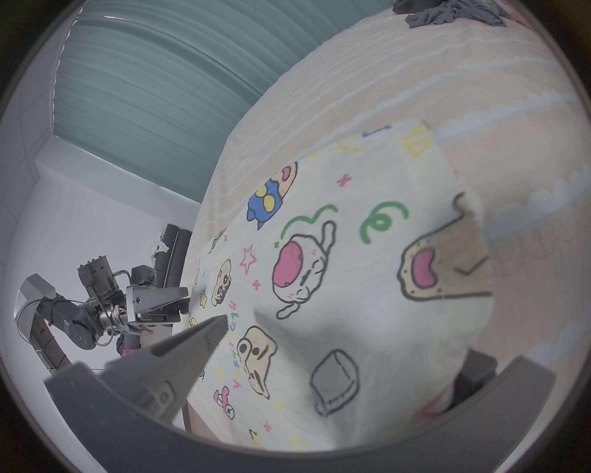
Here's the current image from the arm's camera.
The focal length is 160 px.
[INFO] depth at pixel 347,130: 15.0 cm
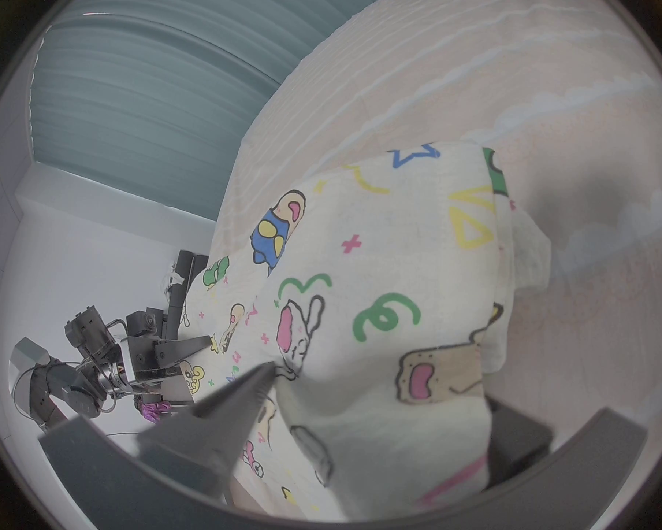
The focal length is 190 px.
[INFO] depth at pixel 206,323: 18.5 cm
